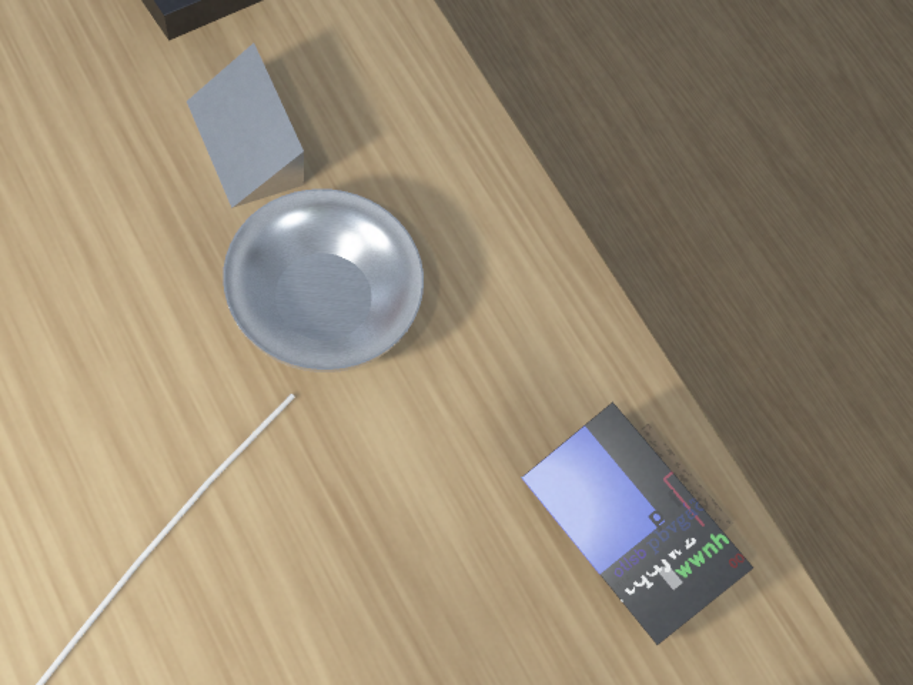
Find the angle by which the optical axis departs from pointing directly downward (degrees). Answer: 23
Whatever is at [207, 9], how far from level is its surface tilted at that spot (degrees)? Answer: 90
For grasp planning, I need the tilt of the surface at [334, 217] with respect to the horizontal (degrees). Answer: 42
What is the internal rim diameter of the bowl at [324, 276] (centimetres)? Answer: 12.1
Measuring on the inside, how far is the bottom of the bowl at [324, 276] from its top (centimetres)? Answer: 3.0
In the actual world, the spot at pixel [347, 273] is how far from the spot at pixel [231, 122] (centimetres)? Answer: 12.9
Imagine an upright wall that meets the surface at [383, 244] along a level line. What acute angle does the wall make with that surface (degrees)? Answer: 51
